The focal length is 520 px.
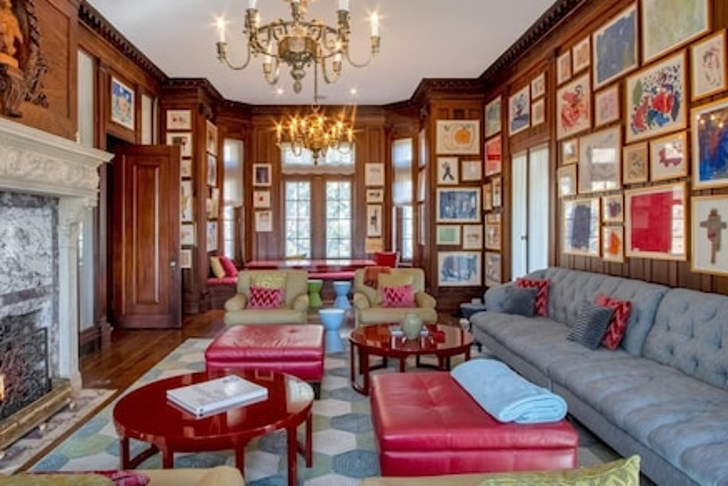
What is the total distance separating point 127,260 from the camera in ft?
20.6

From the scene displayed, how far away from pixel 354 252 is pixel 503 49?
4475 mm

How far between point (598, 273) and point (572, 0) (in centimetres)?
247

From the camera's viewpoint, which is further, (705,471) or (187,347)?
(187,347)

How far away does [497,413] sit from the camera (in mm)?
2389

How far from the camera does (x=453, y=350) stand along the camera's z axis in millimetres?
3780

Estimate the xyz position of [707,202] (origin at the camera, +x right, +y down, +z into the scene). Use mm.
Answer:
(2150, -262, 3345)

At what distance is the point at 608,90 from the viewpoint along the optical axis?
439 centimetres

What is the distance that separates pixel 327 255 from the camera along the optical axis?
9.45 m

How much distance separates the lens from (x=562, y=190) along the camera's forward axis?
5.28 m

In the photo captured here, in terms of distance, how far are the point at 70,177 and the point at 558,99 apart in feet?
14.9

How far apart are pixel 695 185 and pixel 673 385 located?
141 centimetres

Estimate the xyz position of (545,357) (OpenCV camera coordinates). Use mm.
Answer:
(1212, 762, 3561)

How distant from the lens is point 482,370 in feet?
9.18

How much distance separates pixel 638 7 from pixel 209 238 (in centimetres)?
620

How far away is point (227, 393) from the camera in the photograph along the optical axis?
8.60 feet

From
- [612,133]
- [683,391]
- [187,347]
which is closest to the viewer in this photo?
[683,391]

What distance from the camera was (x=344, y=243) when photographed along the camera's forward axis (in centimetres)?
944

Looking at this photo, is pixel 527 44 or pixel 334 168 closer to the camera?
pixel 527 44

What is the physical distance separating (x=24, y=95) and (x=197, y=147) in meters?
4.15

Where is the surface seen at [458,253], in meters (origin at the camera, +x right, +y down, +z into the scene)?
(1.36, 0.15, 7.58)

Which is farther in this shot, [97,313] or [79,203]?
[97,313]

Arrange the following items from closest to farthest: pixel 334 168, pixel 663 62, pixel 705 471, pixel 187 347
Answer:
pixel 705 471 → pixel 663 62 → pixel 187 347 → pixel 334 168
